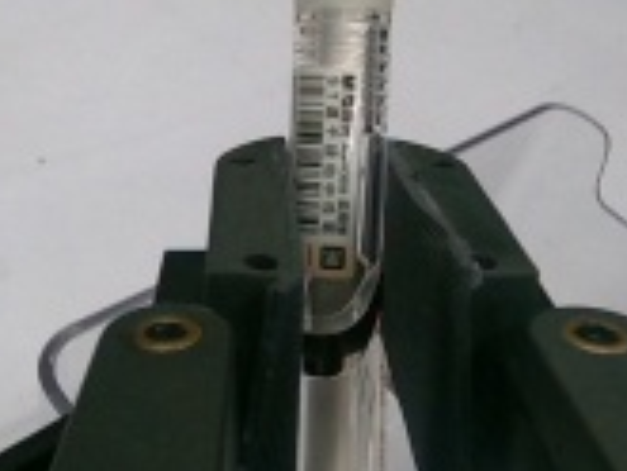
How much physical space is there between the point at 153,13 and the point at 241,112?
7.2cm

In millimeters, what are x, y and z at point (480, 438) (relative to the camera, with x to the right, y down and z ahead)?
(16, 20, 82)

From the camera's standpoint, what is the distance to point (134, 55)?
33.2cm

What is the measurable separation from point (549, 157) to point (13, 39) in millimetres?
225

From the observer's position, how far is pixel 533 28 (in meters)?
0.430

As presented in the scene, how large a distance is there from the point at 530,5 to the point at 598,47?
4.4cm

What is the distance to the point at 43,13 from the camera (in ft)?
1.103

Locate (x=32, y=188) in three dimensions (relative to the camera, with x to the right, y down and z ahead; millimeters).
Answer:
(-93, -16, 269)

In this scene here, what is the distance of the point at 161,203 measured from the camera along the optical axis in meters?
0.277

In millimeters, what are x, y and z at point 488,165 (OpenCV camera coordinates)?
(70, -29, 337)

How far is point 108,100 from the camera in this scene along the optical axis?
0.308 metres

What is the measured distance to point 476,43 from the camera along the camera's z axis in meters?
0.405

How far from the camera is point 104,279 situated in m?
0.250

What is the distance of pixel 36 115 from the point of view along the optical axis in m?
0.293

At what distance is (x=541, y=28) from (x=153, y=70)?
0.215 meters

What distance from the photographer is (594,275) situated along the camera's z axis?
0.305m
